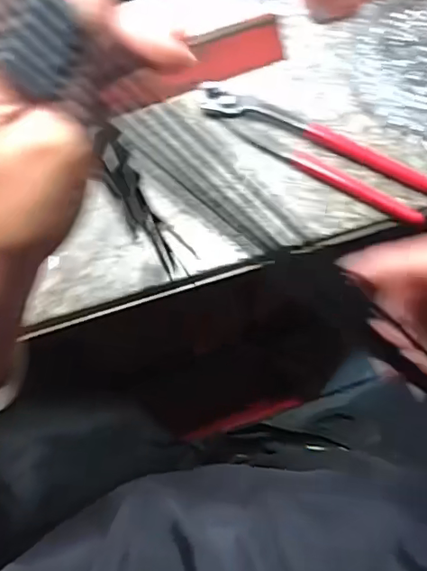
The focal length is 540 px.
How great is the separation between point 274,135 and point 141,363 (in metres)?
0.465

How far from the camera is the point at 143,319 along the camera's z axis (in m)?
0.792

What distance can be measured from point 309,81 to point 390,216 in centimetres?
13.6

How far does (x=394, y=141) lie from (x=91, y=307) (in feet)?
0.908

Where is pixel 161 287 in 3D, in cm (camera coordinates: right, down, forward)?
(-4.0, 0.1, 41.7)

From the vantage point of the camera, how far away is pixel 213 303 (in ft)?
2.682

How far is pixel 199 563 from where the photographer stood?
0.271 m

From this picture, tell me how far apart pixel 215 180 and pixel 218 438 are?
264mm

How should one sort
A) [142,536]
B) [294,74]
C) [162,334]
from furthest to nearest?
[162,334], [294,74], [142,536]

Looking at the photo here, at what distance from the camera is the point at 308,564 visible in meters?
0.276

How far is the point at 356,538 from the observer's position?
30.5 cm

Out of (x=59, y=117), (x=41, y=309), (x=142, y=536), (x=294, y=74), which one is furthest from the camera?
(x=294, y=74)

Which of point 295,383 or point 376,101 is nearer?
point 376,101

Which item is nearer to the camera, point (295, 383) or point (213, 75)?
point (213, 75)

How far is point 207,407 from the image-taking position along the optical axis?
32.90 inches

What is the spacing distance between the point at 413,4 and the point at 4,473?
55.2 cm

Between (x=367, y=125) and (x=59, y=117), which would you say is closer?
(x=59, y=117)

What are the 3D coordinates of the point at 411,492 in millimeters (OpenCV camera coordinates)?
(158, 164, 435)

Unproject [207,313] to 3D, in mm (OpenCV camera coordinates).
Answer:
(-8, 42, 820)

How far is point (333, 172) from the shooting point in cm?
41.7

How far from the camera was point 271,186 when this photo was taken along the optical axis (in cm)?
43.8

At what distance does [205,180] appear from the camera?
1.453 feet

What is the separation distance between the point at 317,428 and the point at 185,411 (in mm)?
328
